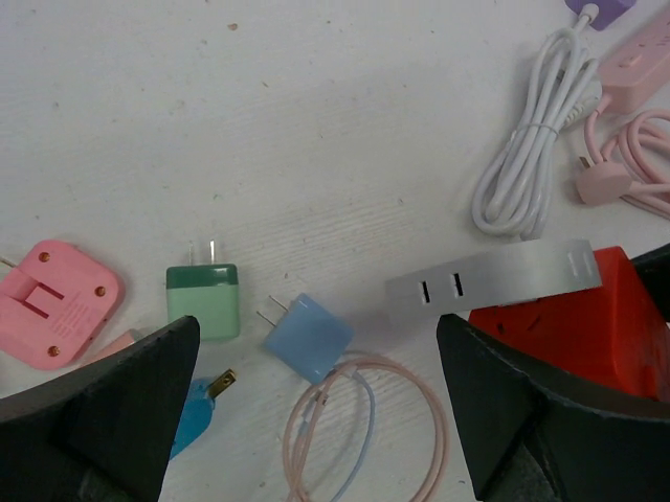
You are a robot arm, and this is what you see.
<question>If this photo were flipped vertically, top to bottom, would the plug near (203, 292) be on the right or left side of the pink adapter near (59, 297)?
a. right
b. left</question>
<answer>a</answer>
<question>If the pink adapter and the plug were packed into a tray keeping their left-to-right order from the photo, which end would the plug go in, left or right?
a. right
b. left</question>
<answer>a</answer>
